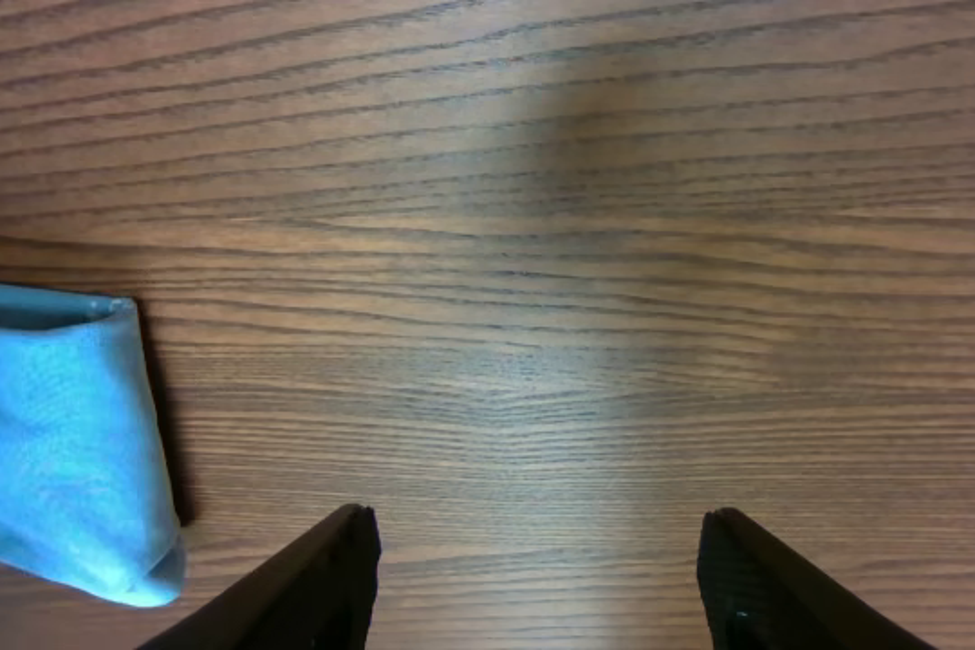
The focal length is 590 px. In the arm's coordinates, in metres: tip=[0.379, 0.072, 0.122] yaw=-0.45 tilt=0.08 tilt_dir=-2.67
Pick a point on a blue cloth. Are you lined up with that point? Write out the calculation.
Blue cloth: pixel (69, 515)
Where the gripper would land: (555, 251)
Gap right in the image ≈ -0.195 m
Gap up in the image ≈ -0.104 m
Image right, in the arm's axes = (cos(yaw), sin(yaw)) = (cos(-0.45), sin(-0.45)) = (0.900, -0.435)
Image up, in the arm's axes = (-sin(yaw), cos(yaw)) = (0.435, 0.900)
Move = gap right × image right + gap up × image up = -0.195 × (0.900, -0.435) + (-0.104) × (0.435, 0.900) = (-0.221, -0.009) m
Goal = tip + move = (0.379, 0.072) + (-0.221, -0.009) = (0.158, 0.063) m
Length of the move = √((-0.221)² + (-0.009)²) = 0.221 m
Lined up (within 0.02 m)? 0.221 ≥ 0.02, so no
